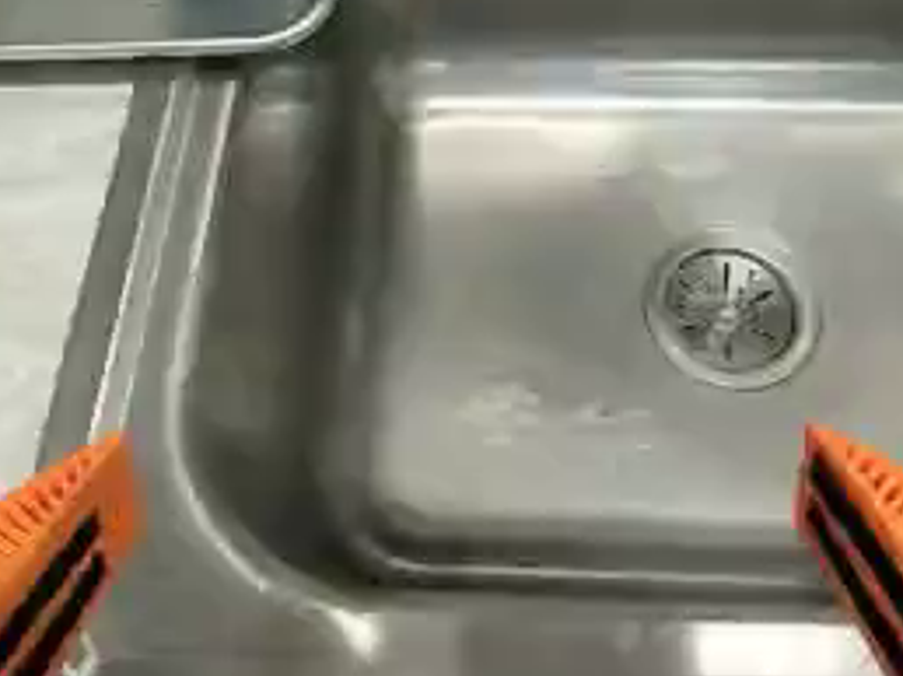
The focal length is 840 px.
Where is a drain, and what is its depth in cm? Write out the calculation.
Location: (726, 316)
Edge pixels: (645, 315), (813, 315)
Size in pixels = 813 - 645 = 168 px
Real size: about 10.5 cm
Distance = focal length * real size / size in pixels = 840 * 10.5 / 168 = 52.5 cm
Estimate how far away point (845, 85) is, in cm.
58.9
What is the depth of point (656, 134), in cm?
58.5
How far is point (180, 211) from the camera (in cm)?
33.8
